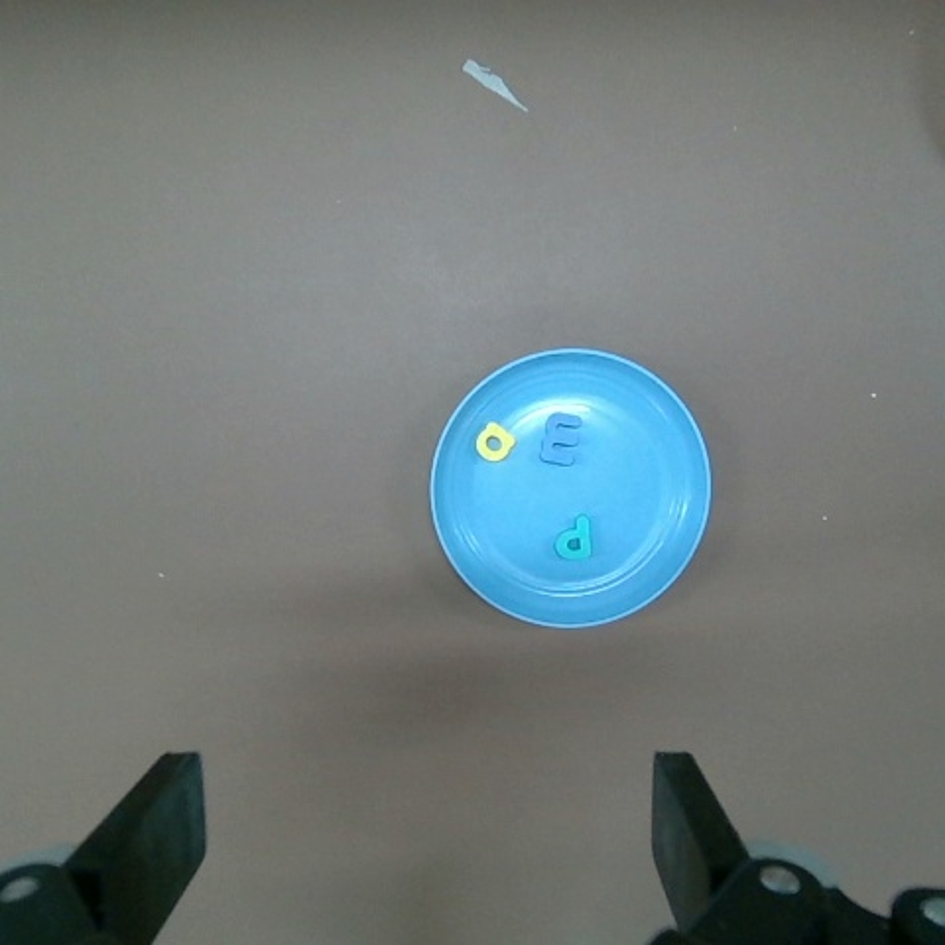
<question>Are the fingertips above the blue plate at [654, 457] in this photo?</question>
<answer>No.</answer>
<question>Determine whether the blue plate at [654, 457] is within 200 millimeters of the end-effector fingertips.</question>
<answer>No.</answer>
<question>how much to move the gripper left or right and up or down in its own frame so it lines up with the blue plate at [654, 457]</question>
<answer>136 millimeters right, then 45 millimeters up.</answer>
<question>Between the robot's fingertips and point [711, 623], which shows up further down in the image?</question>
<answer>The robot's fingertips.</answer>
